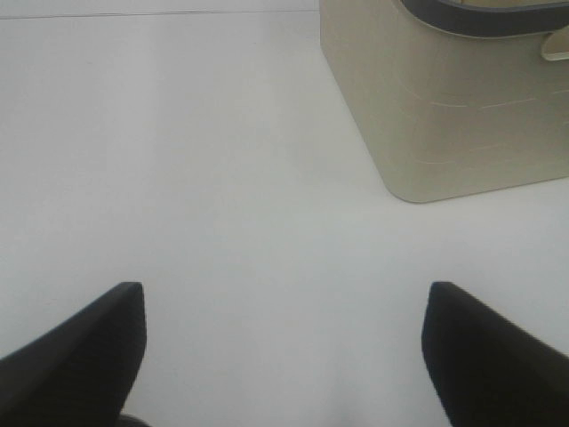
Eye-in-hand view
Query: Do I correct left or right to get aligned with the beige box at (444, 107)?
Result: Right.
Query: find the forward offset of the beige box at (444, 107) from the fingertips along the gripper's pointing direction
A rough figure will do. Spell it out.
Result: Twenty-four centimetres.
